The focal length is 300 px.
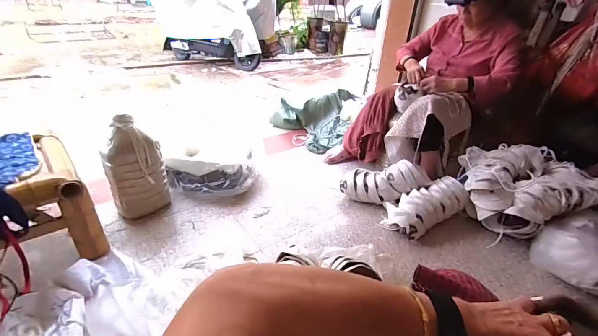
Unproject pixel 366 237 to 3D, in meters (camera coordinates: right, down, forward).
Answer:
(0.261, 0.269, 1.148)

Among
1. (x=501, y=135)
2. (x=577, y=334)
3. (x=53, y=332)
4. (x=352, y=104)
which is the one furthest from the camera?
(x=352, y=104)

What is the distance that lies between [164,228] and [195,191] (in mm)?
201

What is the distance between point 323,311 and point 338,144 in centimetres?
149.5

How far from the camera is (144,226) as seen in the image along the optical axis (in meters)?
1.160

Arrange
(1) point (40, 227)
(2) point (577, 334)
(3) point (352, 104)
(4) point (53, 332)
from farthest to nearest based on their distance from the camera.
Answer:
1. (3) point (352, 104)
2. (1) point (40, 227)
3. (4) point (53, 332)
4. (2) point (577, 334)

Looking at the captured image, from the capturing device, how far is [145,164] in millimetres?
1107

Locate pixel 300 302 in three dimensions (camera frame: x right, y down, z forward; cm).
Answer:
(0.1, 9.8, 21.6)

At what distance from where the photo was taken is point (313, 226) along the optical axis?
3.915ft

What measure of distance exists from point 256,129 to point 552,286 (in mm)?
1747

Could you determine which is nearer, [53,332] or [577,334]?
[577,334]

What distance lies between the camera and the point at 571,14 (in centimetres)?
162.0

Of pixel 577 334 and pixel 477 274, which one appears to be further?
pixel 477 274

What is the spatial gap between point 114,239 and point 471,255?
4.274 ft

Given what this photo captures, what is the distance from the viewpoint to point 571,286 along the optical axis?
37.45 inches

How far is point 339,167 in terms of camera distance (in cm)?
159.1

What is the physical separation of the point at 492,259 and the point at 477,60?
837mm

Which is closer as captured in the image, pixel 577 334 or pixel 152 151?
pixel 577 334

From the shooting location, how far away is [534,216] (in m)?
1.032

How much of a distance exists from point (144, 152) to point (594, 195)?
1.570 meters

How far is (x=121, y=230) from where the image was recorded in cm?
113.4

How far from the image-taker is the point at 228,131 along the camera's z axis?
2.140 metres

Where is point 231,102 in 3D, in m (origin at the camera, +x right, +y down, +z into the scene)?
(-0.642, -0.626, 2.824)
